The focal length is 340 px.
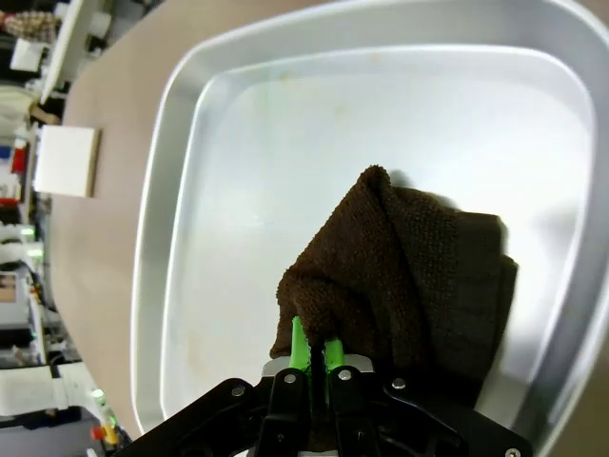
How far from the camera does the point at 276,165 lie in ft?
0.660

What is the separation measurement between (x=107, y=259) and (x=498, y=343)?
44.7 cm

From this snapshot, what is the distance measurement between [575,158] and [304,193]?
0.133m

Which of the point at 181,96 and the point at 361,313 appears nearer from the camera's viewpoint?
the point at 361,313

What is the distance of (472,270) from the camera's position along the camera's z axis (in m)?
0.112

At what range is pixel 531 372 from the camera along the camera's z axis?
108 mm

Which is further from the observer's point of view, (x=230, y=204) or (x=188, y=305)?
(x=188, y=305)

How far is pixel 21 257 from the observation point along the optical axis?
160.9cm

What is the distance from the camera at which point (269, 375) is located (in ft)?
0.354

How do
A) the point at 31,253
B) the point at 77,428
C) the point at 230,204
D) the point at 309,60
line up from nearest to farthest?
the point at 309,60 → the point at 230,204 → the point at 31,253 → the point at 77,428

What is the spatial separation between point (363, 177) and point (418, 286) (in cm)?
4.6

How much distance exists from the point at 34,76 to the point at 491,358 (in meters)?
5.036

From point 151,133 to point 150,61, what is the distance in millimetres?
106

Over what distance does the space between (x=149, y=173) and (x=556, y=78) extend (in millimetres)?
271

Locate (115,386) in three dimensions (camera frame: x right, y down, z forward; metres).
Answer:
(-0.269, 0.214, 0.413)

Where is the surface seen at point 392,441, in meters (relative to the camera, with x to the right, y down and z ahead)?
(0.026, 0.061, 0.088)

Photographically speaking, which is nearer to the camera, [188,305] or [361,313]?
[361,313]

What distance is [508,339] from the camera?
0.116 meters

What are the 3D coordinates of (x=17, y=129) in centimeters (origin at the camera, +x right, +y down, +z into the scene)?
(-178.2, -66.1, 155.9)

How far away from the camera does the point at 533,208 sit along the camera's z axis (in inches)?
4.42

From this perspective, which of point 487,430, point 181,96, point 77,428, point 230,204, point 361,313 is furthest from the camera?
point 77,428

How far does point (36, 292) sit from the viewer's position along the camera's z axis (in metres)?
1.782

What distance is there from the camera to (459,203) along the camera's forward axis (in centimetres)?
13.3
